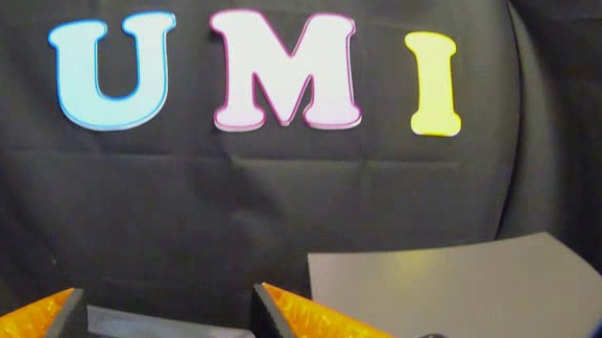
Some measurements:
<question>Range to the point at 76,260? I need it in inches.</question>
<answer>About 24.1 inches.</answer>
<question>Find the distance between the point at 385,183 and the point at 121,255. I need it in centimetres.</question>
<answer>About 58.6 centimetres.</answer>
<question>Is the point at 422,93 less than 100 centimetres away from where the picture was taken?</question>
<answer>Yes.</answer>
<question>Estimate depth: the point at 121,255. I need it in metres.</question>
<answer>About 0.630 metres.</answer>
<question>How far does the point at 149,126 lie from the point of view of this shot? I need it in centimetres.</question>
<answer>About 61.5 centimetres.</answer>
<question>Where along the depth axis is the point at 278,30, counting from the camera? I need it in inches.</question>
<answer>About 25.4 inches.</answer>
